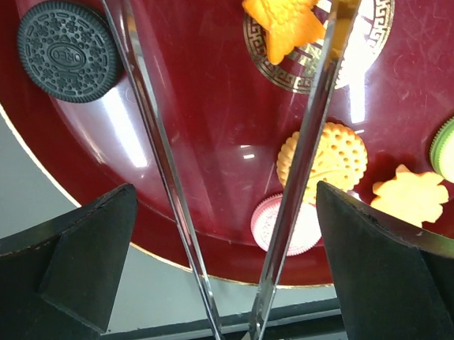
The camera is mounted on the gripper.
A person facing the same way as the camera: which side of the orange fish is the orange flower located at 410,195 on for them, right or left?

right

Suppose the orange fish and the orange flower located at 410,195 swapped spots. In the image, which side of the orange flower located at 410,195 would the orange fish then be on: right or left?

right

